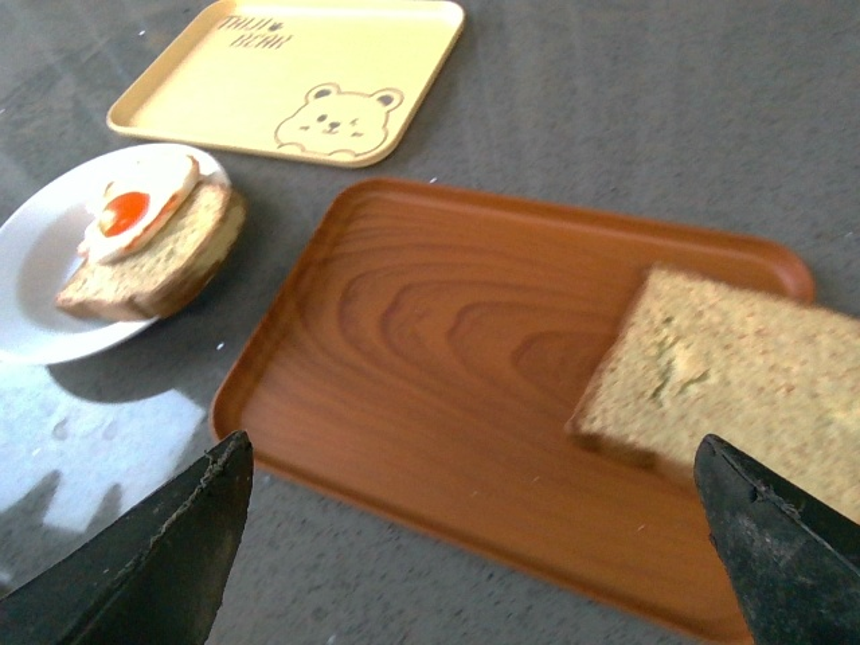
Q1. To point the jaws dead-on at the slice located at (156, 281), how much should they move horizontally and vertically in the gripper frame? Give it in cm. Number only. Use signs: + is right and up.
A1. (-17.4, -6.7)

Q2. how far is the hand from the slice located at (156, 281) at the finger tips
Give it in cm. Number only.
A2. 28.6

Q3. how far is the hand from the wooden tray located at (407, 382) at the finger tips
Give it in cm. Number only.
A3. 21.8

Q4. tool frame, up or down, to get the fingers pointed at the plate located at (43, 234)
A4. down

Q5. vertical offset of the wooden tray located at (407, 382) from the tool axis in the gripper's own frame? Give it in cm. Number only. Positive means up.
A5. -11.6

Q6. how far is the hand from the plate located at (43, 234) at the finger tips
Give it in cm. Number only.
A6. 45.0

